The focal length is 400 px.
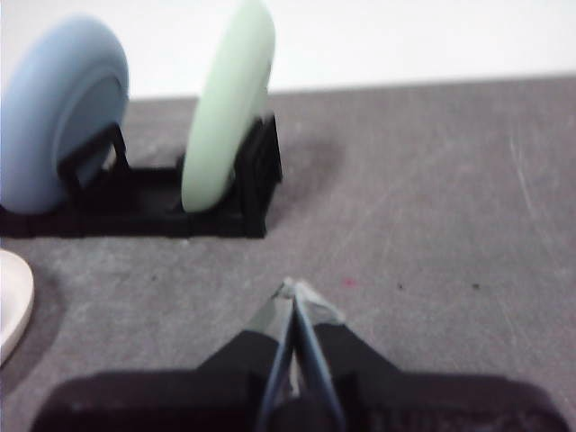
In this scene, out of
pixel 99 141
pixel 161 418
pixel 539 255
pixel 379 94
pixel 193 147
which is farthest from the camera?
pixel 379 94

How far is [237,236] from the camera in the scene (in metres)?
0.371

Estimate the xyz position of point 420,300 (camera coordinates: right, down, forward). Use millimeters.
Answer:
(88, 60, 286)

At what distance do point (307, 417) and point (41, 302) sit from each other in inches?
11.79

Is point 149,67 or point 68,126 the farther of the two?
point 149,67

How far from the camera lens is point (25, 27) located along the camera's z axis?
29.47 inches

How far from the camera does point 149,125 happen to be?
0.651 m

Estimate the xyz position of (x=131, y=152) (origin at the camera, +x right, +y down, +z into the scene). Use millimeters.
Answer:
(-228, -87, 569)

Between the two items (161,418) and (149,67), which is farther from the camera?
(149,67)

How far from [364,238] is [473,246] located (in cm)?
8.8

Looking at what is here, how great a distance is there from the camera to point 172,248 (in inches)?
14.45

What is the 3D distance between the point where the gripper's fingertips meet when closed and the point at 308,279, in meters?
0.185

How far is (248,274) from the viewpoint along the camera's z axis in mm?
328

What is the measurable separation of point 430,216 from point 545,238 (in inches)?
3.56

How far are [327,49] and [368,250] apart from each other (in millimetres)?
489

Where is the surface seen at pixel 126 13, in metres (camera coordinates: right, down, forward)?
(-0.296, -0.353, 0.716)

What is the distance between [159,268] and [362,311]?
0.174 metres

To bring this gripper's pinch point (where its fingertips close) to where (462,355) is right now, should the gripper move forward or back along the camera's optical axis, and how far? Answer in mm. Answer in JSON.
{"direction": "forward", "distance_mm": 112}

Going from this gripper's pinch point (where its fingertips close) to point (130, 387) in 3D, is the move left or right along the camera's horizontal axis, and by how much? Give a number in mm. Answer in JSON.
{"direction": "left", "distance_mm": 22}

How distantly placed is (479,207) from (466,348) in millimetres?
166

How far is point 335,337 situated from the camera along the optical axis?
9.3cm

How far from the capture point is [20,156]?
31.3 cm

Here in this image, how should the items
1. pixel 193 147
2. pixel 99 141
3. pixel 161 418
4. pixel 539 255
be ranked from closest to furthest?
pixel 161 418 → pixel 193 147 → pixel 539 255 → pixel 99 141

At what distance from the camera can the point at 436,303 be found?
0.926ft

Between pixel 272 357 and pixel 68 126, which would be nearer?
pixel 272 357

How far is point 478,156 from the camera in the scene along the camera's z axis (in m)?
0.456

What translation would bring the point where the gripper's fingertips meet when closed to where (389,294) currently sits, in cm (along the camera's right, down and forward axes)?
(6.8, 3.2, 16.0)
